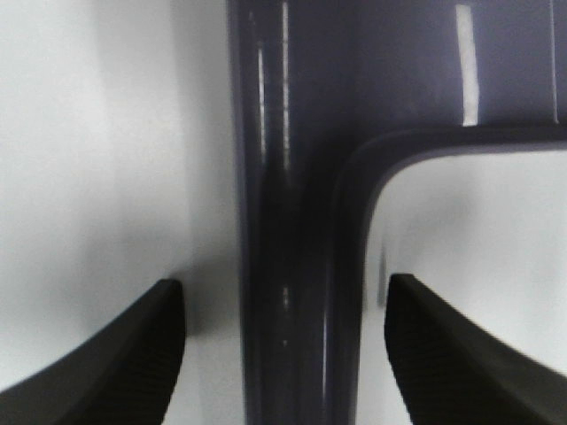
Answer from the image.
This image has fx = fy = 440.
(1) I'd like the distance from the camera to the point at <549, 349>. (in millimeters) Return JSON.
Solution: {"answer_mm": 138}
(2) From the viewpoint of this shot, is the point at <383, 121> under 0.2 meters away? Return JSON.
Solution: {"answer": true}
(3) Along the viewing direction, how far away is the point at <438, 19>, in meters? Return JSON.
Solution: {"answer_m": 0.110}
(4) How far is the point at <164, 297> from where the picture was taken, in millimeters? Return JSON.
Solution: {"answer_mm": 103}
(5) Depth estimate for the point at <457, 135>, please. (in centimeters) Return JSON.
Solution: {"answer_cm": 11.9}
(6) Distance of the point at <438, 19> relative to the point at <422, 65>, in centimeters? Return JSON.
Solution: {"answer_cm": 1.2}
